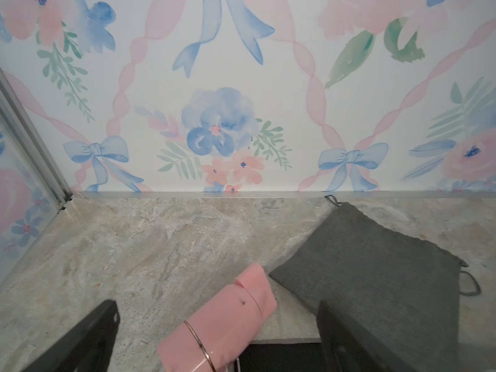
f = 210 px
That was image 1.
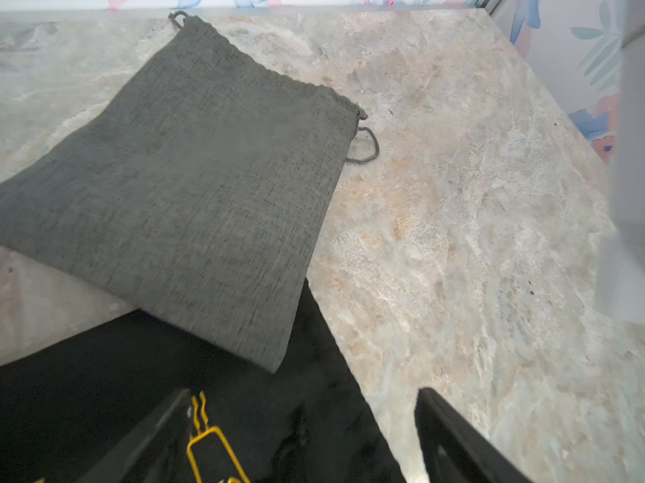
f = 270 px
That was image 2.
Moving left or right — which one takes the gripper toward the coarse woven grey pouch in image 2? left
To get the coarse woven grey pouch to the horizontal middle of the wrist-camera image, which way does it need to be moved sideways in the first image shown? left
